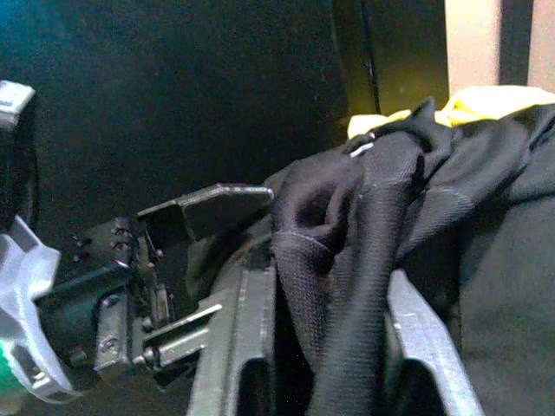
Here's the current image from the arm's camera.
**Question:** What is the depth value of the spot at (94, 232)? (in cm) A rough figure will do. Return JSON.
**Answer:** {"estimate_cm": 17}

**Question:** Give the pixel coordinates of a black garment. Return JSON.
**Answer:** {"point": [347, 225]}

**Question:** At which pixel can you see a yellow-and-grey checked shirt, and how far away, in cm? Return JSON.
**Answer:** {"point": null, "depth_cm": null}

